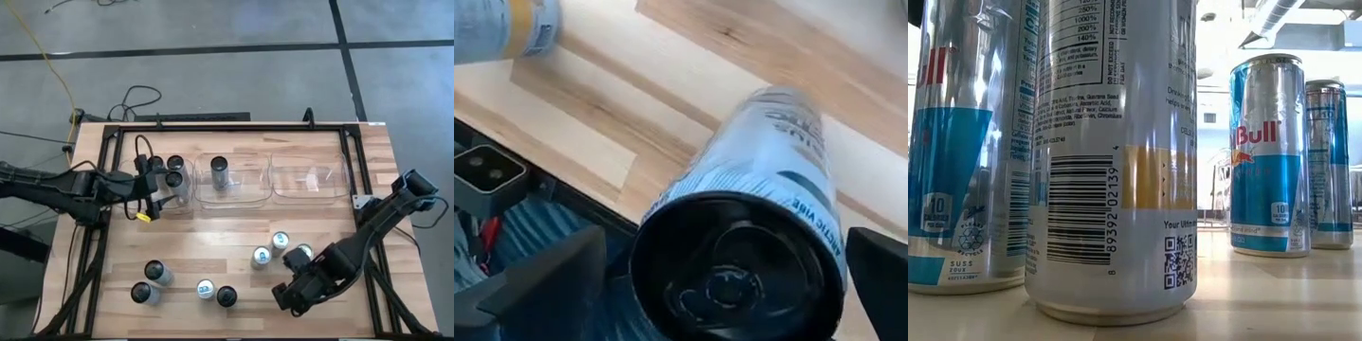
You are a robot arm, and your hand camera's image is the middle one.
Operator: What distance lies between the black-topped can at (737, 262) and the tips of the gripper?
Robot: 1.7 cm away.
